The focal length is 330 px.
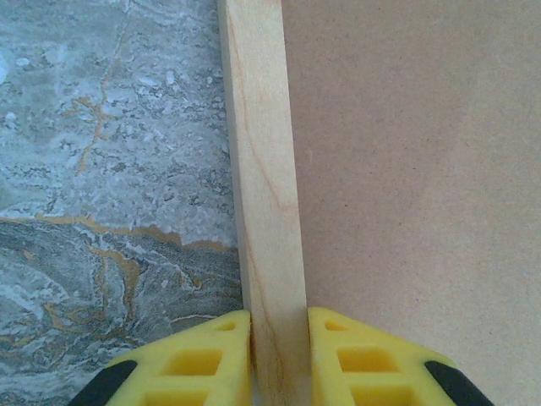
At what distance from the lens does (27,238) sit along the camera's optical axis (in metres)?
0.09

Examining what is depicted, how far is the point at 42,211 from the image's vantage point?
0.09 metres

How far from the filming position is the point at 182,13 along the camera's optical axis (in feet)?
0.31

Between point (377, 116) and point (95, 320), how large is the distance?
103mm

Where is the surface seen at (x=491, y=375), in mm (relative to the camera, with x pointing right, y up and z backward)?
(77, -61, -116)

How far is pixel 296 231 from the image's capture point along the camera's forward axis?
0.09 metres

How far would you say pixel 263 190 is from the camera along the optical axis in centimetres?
8.5

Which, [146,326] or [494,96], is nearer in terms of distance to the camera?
[146,326]

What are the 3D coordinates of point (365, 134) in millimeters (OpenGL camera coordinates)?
(29, 22, -107)

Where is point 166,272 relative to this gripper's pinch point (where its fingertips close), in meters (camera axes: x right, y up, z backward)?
(-0.032, 0.015, -0.001)

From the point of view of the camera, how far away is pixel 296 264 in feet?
0.28

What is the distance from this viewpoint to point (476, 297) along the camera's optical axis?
11.5 centimetres

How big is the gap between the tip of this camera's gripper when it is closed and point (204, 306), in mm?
23

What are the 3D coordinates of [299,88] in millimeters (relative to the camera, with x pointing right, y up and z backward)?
(8, 36, -102)

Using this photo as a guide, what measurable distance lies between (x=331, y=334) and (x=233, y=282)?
36mm

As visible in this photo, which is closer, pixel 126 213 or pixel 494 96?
pixel 126 213

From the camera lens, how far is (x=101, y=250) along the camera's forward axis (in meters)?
0.09

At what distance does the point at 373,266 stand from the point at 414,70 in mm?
67

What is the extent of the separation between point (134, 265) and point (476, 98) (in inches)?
4.91

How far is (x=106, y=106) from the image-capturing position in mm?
90

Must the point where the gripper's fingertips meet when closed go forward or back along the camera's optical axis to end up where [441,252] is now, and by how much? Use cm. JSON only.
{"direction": "forward", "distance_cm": 1.9}

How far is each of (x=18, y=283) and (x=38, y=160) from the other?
3.2cm

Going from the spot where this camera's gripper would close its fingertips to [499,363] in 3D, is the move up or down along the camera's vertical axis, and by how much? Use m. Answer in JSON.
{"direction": "down", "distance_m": 0.022}

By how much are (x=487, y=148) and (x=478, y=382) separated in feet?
0.27
